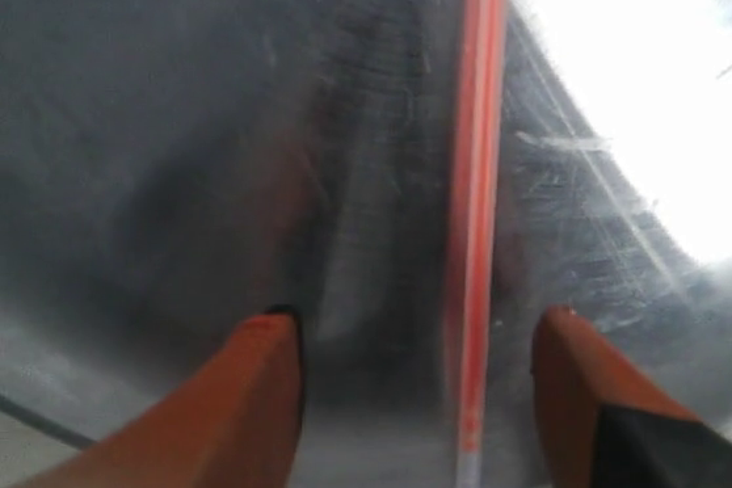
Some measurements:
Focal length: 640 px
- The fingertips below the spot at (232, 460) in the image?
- No.
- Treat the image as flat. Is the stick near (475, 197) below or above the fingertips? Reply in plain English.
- The stick near (475, 197) appears above the fingertips in the image.
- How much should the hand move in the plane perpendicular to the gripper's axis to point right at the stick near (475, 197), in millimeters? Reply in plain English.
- 10 mm to the right and 21 mm up in the gripper frame.
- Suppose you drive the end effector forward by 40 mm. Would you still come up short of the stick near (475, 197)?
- No.
